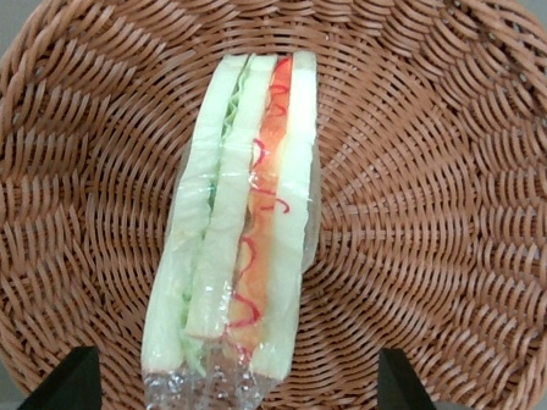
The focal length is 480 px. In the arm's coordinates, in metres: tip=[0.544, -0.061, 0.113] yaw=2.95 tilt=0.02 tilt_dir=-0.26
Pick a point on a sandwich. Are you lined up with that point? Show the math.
Sandwich: pixel (238, 271)
Where the gripper would land: (242, 355)
Gap right in the picture ≈ -0.001 m
Gap up in the picture ≈ 0.030 m
Picture right, in the arm's axes = (cos(yaw), sin(yaw)) = (cos(2.95), sin(2.95)) = (-0.982, 0.190)
Picture up, in the arm's axes = (-sin(yaw), cos(yaw)) = (-0.190, -0.982)
Move = gap right × picture right + gap up × picture up = -0.001 × (-0.982, 0.190) + 0.030 × (-0.190, -0.982) = (-0.005, -0.030) m
Target = tip + move = (0.544, -0.061) + (-0.005, -0.030) = (0.539, -0.091) m
Distance to move = √((-0.005)² + (-0.030)²) = 0.030 m
Lined up (within 0.02 m)? 0.030 ≥ 0.02, so no
